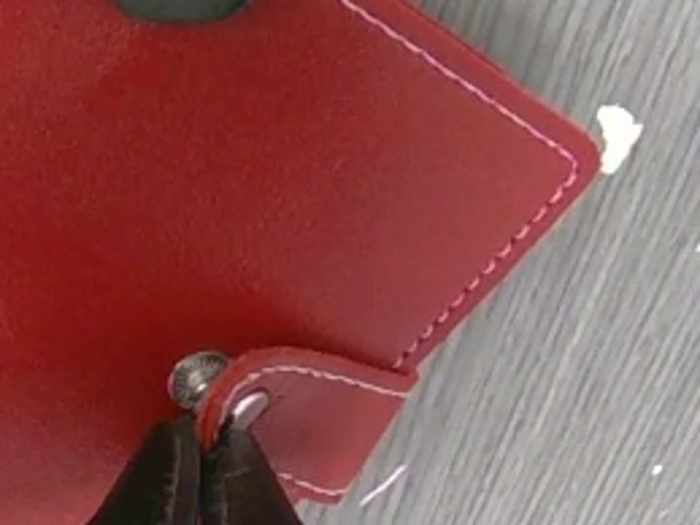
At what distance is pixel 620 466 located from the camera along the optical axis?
0.668ft

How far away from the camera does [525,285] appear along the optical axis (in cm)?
17.7

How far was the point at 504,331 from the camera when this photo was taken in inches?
7.08

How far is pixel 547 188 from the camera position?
0.145m

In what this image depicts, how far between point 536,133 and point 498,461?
0.072 meters

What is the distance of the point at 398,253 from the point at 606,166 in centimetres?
4.2

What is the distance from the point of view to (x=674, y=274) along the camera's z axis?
0.185 metres

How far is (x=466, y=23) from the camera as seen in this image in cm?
15.1

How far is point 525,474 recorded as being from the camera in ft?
0.649

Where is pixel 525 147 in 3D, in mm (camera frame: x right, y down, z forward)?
(20, -13, 141)

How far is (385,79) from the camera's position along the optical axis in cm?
13.0

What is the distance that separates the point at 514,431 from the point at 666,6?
7.0 centimetres

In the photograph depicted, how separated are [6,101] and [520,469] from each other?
113 mm

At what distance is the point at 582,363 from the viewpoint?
7.43 inches

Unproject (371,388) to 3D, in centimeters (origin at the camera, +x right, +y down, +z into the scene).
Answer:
(0.2, 1.6, 15.1)

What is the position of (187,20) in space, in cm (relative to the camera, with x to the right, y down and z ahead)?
(-1.7, -2.4, 11.8)
